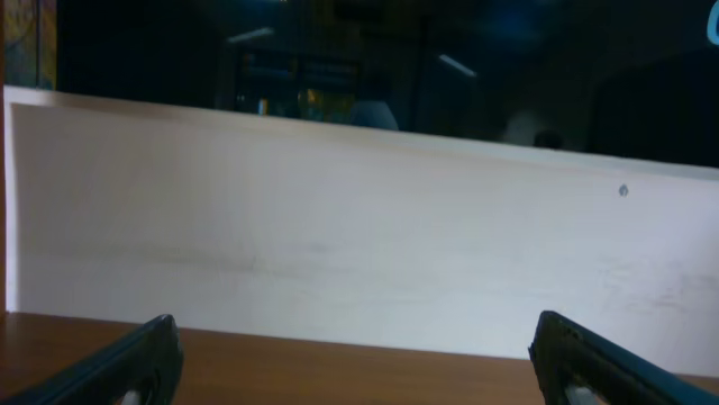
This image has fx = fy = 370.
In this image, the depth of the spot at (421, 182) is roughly 25.2 inches.
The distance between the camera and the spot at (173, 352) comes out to 3.6 inches.
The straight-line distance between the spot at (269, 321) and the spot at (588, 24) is 30.9 inches.
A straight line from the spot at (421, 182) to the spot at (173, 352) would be 22.6 inches long.
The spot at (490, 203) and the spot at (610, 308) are 12.2 inches apart.
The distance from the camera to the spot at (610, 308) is 26.6 inches.
